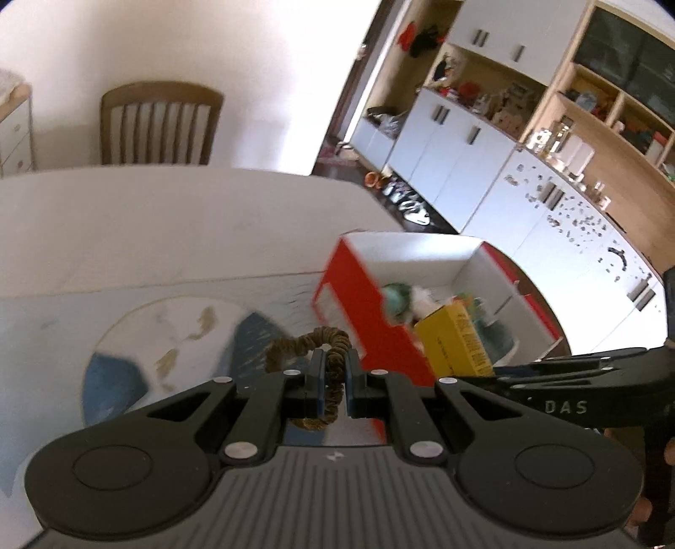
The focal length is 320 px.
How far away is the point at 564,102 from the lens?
1404 millimetres

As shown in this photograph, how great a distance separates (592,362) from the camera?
0.144 m

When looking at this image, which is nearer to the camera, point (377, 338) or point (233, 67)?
point (377, 338)

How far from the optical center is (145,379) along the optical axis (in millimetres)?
249

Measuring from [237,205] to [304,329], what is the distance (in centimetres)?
25.0

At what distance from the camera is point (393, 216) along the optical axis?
7.760 feet

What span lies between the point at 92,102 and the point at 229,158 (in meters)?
0.647

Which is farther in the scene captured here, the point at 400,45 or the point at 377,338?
the point at 400,45

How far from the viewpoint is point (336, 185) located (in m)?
0.659

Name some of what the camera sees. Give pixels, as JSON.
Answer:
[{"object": "brown scrunchie", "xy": [333, 362]}]

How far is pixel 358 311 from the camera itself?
1.020 ft

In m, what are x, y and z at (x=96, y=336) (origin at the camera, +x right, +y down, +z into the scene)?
(-0.246, 0.056, 0.253)

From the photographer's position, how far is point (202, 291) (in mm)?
349

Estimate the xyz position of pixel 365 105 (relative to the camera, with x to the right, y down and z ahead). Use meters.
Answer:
(0.292, -1.725, 2.745)

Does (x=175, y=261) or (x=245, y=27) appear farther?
(x=245, y=27)

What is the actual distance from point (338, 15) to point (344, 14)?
2.9 cm

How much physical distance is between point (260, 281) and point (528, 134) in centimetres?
198.8

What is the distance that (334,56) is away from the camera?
1.050m
